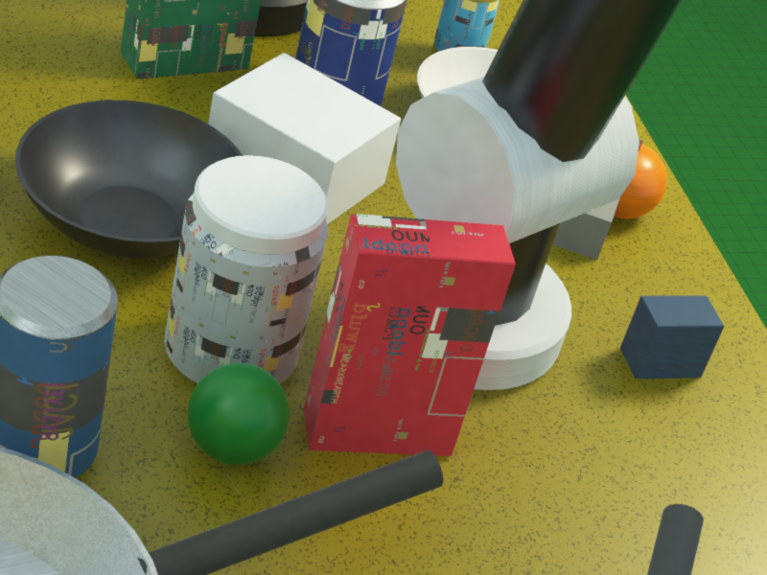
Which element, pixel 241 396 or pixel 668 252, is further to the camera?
pixel 668 252

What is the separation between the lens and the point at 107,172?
1146 millimetres

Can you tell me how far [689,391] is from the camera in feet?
3.626

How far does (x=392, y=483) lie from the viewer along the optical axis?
886 mm

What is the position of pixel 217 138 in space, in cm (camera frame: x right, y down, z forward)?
(-11.7, -10.5, 114.2)

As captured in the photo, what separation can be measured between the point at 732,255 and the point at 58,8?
65.88 inches

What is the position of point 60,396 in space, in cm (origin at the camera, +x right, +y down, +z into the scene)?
(-17.4, 5.9, 87.6)

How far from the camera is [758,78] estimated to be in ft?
10.581

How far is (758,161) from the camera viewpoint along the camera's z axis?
2.986m

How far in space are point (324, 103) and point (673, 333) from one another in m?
0.299

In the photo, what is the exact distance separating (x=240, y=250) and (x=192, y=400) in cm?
9.2

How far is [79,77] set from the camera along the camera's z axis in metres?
1.240

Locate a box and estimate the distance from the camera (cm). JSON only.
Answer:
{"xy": [309, 128], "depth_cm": 114.2}

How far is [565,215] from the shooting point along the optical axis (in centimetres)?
100.5

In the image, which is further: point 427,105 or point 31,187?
point 31,187

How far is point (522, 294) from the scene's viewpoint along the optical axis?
105.2 cm

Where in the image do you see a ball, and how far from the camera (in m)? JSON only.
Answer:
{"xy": [238, 414], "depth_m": 0.927}

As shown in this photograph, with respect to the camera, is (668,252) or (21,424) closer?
(21,424)

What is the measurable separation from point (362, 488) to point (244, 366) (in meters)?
0.116
